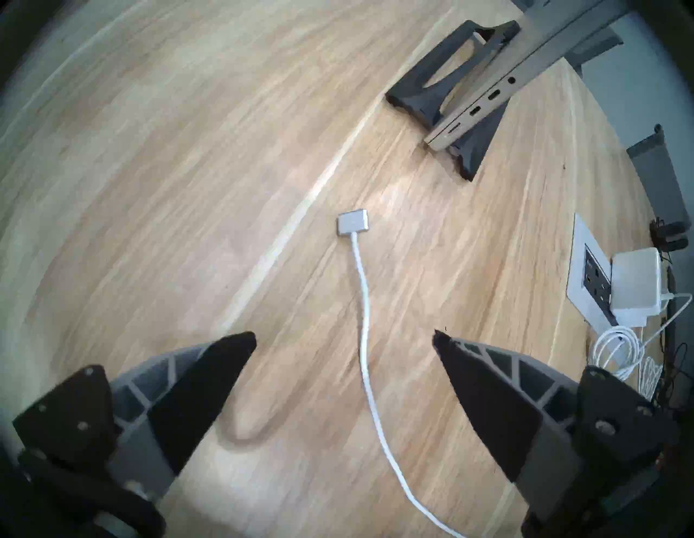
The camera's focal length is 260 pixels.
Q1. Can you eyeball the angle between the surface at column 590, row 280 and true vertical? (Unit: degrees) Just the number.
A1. 89

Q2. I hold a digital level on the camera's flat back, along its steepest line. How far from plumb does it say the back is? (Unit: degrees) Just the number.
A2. 66

